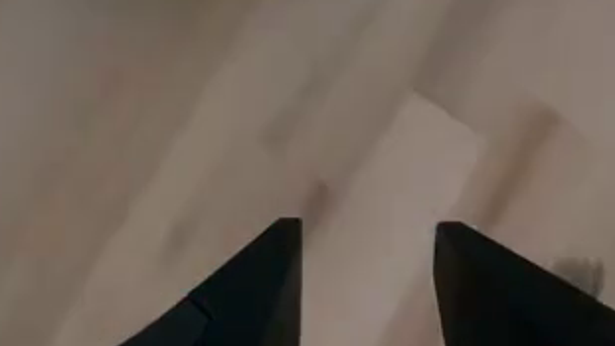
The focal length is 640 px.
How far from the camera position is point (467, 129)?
0.874 feet

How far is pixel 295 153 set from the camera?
0.26 meters

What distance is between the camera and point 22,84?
247 millimetres

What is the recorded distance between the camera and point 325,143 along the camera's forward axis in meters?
0.26

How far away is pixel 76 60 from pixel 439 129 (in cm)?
14.8

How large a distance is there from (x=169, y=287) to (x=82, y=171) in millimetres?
57

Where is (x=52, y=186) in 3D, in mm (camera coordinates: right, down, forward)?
(-98, 5, 249)

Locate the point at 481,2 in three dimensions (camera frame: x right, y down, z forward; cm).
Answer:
(7.4, -7.2, 26.6)

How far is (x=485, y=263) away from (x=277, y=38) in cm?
18.6

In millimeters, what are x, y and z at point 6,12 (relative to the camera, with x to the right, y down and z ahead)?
(-116, -62, 245)

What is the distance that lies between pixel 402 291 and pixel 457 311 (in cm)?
17.4

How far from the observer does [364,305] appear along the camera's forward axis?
10.37 inches

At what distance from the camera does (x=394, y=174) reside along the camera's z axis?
26.4 centimetres

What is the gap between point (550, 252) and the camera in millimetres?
271

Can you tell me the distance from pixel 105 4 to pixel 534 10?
177 mm

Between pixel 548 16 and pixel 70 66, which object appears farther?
pixel 548 16

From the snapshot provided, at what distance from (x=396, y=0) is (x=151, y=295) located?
15.4 centimetres

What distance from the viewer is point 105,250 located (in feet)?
0.83

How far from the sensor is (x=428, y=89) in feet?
0.87
